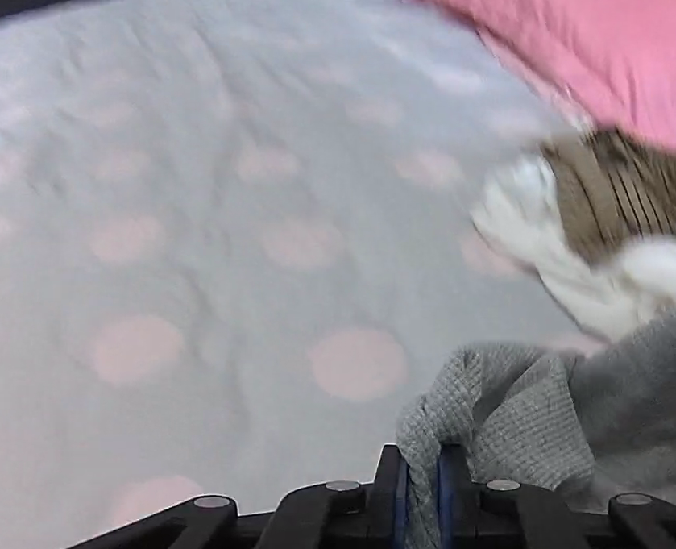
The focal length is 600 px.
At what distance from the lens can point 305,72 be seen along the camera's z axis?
0.87m

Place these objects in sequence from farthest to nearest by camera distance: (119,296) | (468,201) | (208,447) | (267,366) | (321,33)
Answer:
(321,33) → (468,201) → (119,296) → (267,366) → (208,447)

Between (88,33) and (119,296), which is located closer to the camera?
(119,296)

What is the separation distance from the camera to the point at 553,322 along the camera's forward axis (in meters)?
0.47

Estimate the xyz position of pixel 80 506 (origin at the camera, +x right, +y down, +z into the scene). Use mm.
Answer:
(-173, 145, 346)

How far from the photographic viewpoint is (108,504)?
0.35 m

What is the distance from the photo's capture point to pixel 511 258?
0.54m

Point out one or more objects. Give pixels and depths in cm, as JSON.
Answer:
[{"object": "bed", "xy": [141, 197], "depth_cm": 61.3}, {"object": "pink pillow", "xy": [592, 20], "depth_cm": 81.7}]

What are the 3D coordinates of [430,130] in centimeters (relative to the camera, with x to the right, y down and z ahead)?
(11.2, -18.1, 73.0)

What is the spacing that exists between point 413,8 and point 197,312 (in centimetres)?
93.0

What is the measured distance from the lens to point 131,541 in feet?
0.26

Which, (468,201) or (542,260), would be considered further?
(468,201)

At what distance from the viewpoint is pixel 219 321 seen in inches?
18.77

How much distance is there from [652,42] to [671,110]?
0.382 feet

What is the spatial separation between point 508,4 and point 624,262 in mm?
677

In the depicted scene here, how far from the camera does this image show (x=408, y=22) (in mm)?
1075

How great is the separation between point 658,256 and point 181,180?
481 mm

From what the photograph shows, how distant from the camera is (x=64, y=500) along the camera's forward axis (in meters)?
0.35
